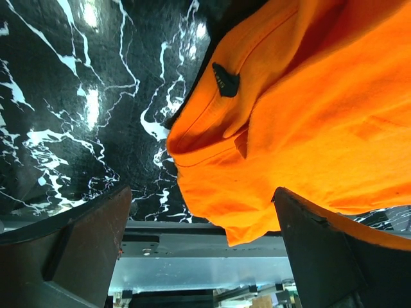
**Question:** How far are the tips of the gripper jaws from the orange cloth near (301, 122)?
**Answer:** Right now, the orange cloth near (301, 122) is 7.7 cm from the gripper tips.

